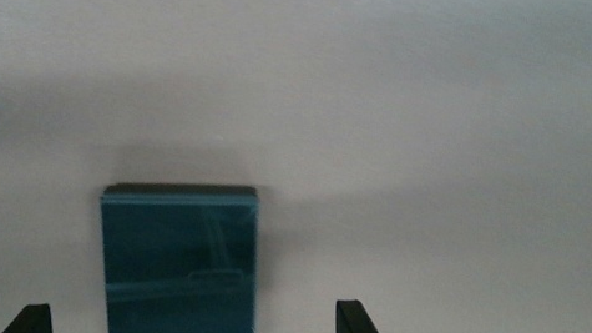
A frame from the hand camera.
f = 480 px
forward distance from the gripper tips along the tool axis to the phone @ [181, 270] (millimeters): 53
